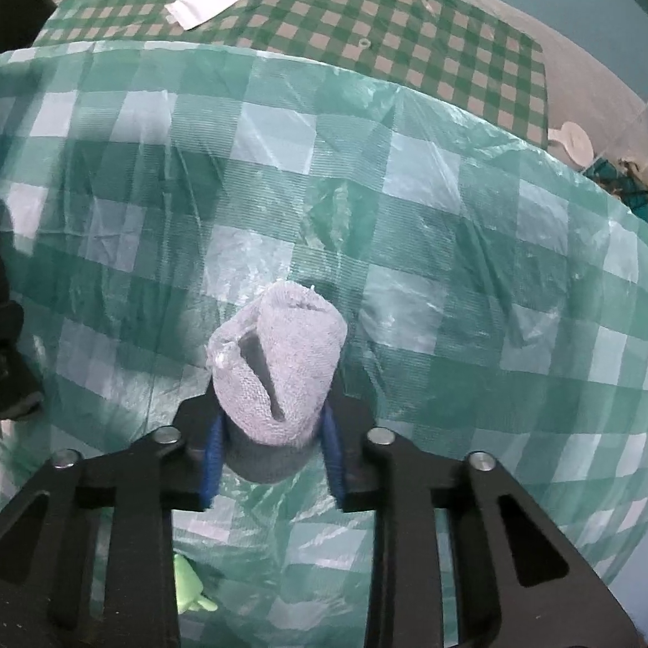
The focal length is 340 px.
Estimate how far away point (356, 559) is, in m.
0.125
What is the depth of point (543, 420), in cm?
12.0
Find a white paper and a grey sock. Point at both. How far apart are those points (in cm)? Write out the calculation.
White paper: at (206, 3), depth ≈ 49.9 cm
Grey sock: at (274, 356), depth ≈ 9.6 cm
Difference in the image plane ≈ 59.7 cm
Depth difference = 49.9 − 9.6 = 40.3 cm
Straight-line distance = √(difference in the image plane² + depth difference²) = √(59.7² + 40.3²) = 72.0 cm
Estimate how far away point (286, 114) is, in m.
0.137
